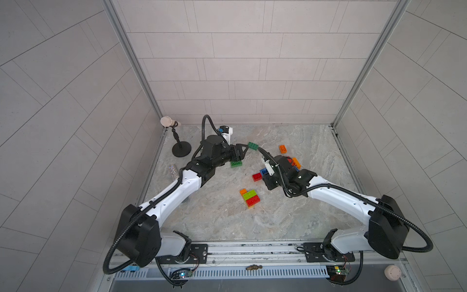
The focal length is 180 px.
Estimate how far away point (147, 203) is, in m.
0.438
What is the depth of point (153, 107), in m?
1.083
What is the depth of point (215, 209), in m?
0.859
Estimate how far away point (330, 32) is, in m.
0.819
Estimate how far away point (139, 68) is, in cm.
91.3
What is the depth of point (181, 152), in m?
1.047
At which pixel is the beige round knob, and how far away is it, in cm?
(391, 272), 67.4 cm
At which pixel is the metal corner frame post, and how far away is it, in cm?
(400, 6), 71.9 cm
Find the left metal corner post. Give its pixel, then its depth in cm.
(110, 5), 71.7 cm
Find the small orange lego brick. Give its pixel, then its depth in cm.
(283, 150), 106.4 cm
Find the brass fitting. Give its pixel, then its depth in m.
(253, 267), 0.694 m
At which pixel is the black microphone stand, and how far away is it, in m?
(181, 149), 1.066 m
